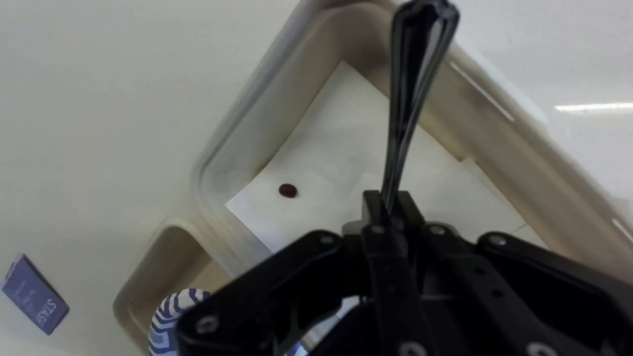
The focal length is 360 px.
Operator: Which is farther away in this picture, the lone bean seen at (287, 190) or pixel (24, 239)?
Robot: Pixel (24, 239).
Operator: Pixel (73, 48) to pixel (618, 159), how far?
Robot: Around 35 centimetres.
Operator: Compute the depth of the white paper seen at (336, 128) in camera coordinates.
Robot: Around 21 centimetres.
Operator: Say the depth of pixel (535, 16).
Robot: Around 16 centimetres.
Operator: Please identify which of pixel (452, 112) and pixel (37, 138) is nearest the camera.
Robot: Pixel (452, 112).
